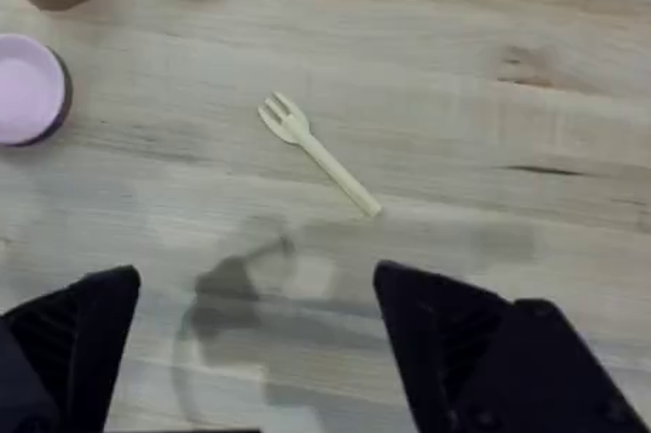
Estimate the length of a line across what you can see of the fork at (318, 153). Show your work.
True span ≈ 11.3 cm
Opposite edges: (264, 99), (378, 213)
Span in pixels = √((378 - 264)² + (213 - 99)²) = 161 px
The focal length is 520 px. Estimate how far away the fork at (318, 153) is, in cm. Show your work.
Depth = focal length · true span / span in pixels = 520 · 11.3 / 161 = 36.5 cm
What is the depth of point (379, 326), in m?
0.37
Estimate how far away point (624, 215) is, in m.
0.36
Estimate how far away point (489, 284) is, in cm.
36.5
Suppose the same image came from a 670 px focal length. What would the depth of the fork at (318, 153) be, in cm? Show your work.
Depth = focal length · true span / span in pixels = 670 · 11.3 / 161 = 47.0 cm
